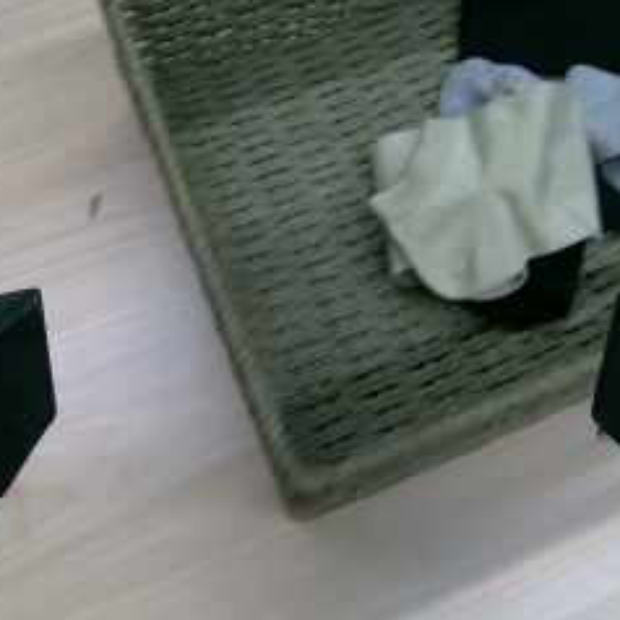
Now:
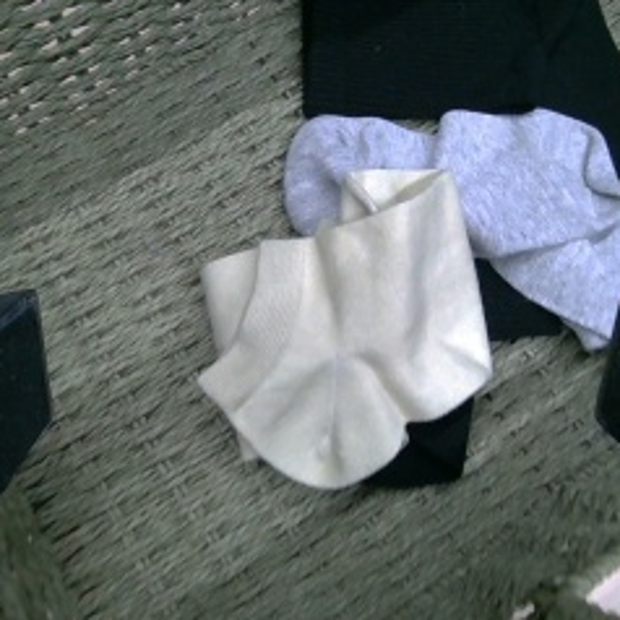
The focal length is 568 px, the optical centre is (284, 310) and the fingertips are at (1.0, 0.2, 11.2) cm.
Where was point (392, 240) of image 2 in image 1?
[533, 109]
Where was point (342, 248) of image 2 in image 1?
[492, 117]
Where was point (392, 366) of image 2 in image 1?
[523, 201]
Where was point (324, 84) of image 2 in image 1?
[476, 42]
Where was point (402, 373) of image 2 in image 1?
[531, 208]
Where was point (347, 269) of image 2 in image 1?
[495, 130]
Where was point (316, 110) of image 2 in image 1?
[469, 55]
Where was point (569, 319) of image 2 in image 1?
out of view
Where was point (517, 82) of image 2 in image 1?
out of view
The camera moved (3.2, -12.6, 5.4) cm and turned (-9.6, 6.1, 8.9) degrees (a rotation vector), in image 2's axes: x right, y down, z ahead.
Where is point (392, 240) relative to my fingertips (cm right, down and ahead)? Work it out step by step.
In image 1: (533, 109)
Lens distortion: small
With the camera's turn undone = (533, 109) rotated by (9.6, -6.1, -8.9) degrees = (439, -30)
Parallax in y = -30 - 240 = -270 px
Pixels from centre = -30 - 310 = -340 px
Depth = (focal length · move down - pixels from centre · move ahead) / parallax = (568 · (-12.6) - (-340) · 5.4) / (-270) = (-7156.8 - (-1836)) / (-270) = -5320.8 / (-270) = 19.7 cm
Right of the camera = (x - centre x) · depth / focal length = (392 - 284) · 19.7 / 568 = 3.7 cm
Down from the camera = (y - centre y) · depth / focal length = (240 - 310) · 19.7 / 568 = -2.4 cm
From the fingertips = (right, down, depth) - fingertips = (3.7, -2.4, 19.7) - (1.0, 0.2, 11.2) = (2.7, -2.6, 8.5) cm
If I closed now, would that point be between the fingertips? no
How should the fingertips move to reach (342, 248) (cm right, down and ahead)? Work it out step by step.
In image 1: (492, 117)
Lens distortion: small
With the camera's turn undone = (492, 117) rotated by (9.6, -6.1, -8.9) degrees = (398, -16)
Parallax in y = -16 - 248 = -264 px
Pixels from centre = -16 - 310 = -326 px
Depth = (focal length · move down - pixels from centre · move ahead) / parallax = (568 · (-12.6) - (-326) · 5.4) / (-264) = (-7156.8 - (-1760.4)) / (-264) = -5396.4 / (-264) = 20.4 cm
Right of the camera = (x - centre x) · depth / focal length = (342 - 284) · 20.4 / 568 = 2.1 cm
Down from the camera = (y - centre y) · depth / focal length = (248 - 310) · 20.4 / 568 = -2.2 cm
From the fingertips = (right, down, depth) - fingertips = (2.1, -2.2, 20.4) - (1.0, 0.2, 11.2) = (1.1, -2.4, 9.2) cm
If I closed now, would that point be between the fingertips? no
